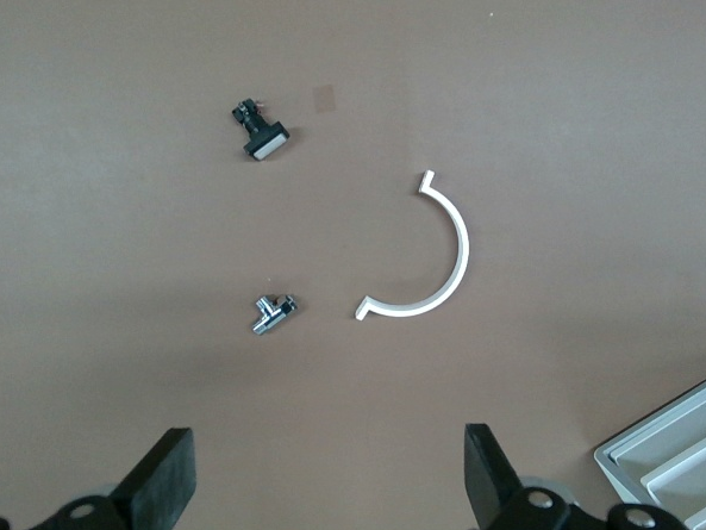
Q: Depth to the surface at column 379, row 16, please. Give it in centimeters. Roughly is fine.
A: About 52 cm.
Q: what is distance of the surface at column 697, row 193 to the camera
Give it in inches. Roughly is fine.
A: About 22 in.
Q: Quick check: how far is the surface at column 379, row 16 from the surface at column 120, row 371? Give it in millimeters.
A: About 531 mm.
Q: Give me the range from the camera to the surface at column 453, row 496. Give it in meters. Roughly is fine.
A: About 0.61 m.
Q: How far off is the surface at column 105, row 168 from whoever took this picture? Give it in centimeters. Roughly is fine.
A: About 55 cm.
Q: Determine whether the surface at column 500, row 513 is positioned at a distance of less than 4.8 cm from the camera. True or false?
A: False.
